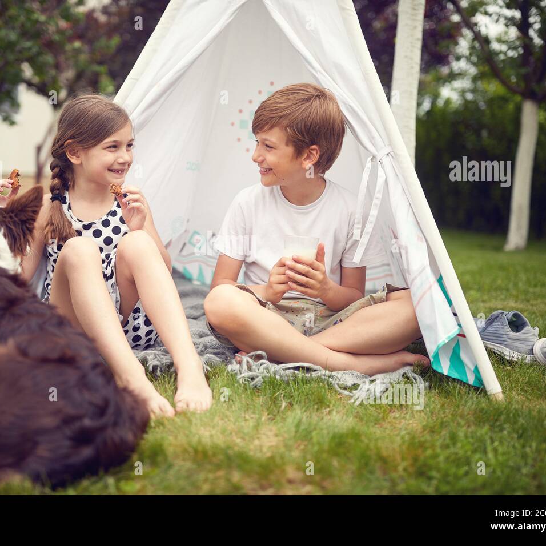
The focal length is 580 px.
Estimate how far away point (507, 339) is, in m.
2.871
